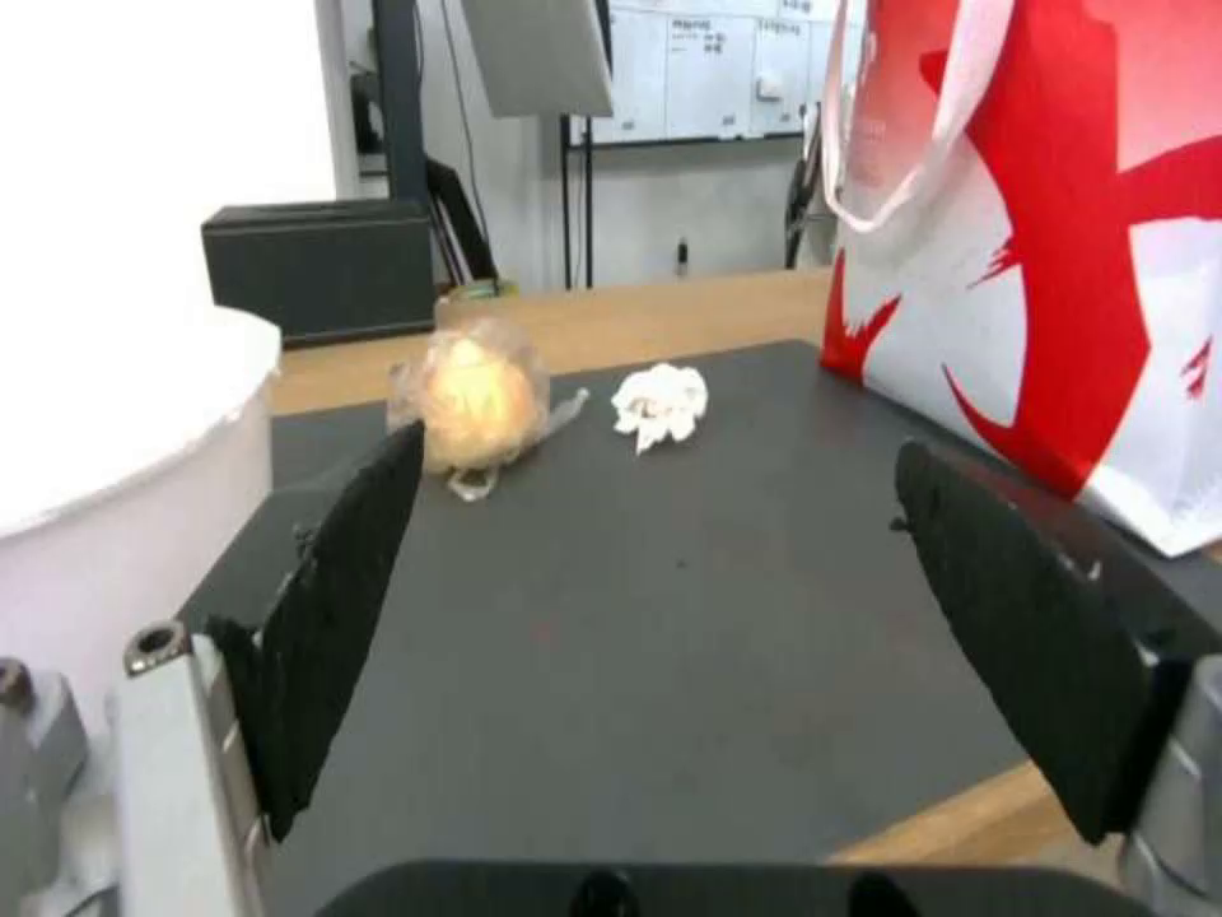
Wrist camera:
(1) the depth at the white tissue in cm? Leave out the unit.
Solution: 41.0
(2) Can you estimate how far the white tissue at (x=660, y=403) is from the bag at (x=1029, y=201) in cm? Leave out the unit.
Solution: 21.9
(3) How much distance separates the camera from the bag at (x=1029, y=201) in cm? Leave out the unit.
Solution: 32.0
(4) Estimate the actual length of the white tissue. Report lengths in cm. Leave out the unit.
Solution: 6.4
